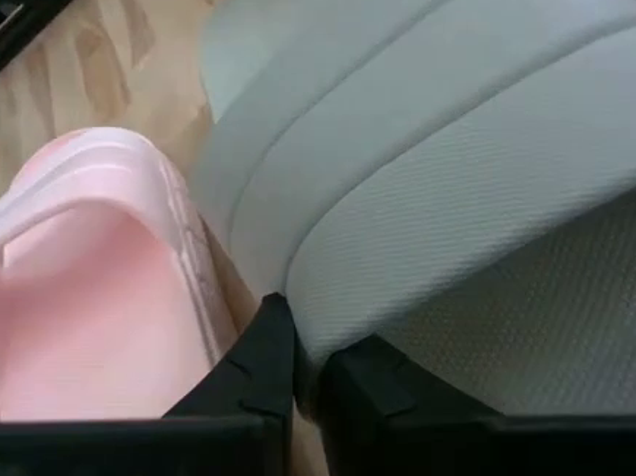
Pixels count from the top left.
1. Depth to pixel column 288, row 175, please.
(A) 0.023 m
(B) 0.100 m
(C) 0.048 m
B
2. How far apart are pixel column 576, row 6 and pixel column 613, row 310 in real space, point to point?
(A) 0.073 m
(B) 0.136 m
A
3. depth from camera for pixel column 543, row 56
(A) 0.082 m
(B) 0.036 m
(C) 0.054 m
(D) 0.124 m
A
